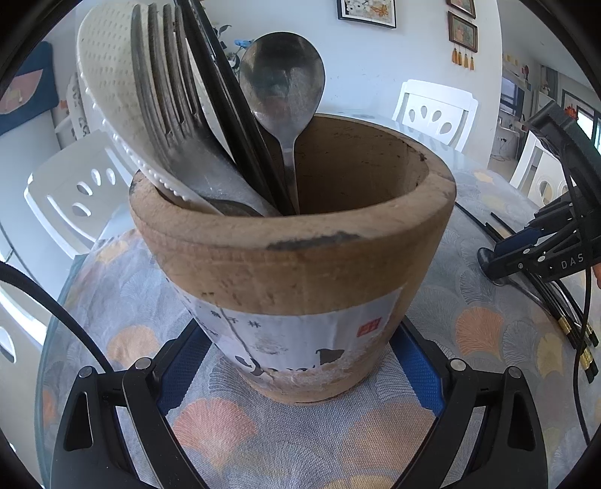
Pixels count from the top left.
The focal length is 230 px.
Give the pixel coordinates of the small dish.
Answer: I can't see the small dish here.
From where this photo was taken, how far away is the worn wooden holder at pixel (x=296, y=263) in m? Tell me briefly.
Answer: About 0.031 m from the camera.
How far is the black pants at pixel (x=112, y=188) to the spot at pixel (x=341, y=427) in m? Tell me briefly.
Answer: I can't spot any black pants.
